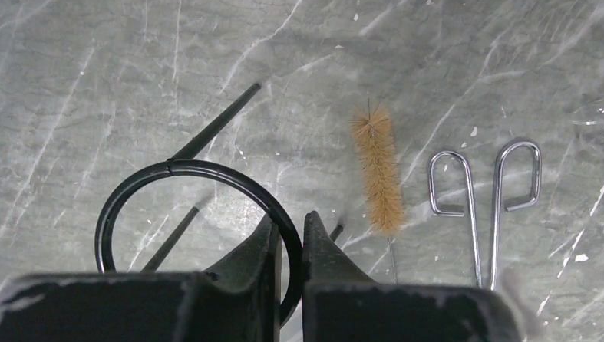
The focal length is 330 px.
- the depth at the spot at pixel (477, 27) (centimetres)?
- Roughly 20.8 centimetres from the viewpoint.
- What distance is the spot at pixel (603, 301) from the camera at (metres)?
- Depth: 0.244 metres.
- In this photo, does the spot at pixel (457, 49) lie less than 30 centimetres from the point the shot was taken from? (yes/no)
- Yes
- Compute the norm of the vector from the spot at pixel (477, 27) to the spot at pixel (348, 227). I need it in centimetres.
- That's roughly 16.0 centimetres.
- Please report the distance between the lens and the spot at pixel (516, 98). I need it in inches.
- Approximately 8.5 inches.
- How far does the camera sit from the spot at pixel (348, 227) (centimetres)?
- Looks like 25.0 centimetres.
